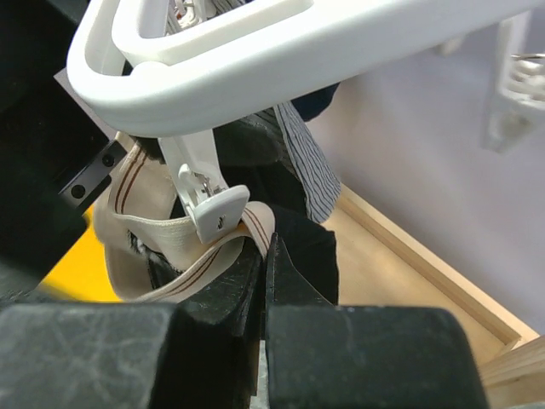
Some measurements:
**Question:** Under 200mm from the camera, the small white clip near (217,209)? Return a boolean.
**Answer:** True

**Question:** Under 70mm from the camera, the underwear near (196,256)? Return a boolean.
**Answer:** False

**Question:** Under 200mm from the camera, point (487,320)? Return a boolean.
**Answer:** False

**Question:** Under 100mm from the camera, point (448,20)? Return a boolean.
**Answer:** True

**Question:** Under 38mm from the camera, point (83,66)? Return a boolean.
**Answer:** False

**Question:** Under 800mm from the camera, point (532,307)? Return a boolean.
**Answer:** True

